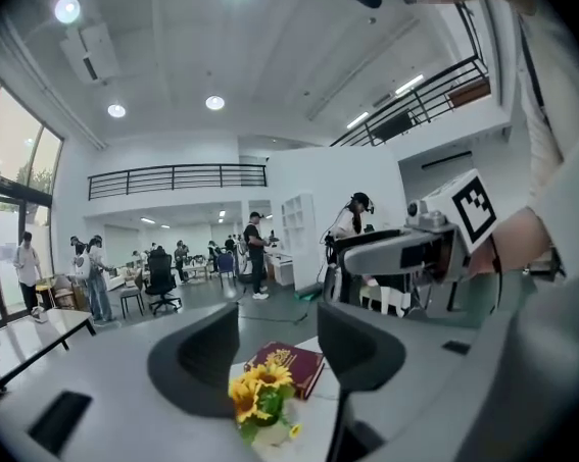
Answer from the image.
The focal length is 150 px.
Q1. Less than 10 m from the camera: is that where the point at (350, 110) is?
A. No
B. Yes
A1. B

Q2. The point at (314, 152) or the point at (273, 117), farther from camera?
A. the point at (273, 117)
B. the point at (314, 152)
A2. A

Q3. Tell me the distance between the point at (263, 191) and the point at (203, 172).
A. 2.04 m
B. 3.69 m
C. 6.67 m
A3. A

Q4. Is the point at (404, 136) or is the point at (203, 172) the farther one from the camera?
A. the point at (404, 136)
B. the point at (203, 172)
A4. B

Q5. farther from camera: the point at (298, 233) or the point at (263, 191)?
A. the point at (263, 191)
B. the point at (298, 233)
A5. A

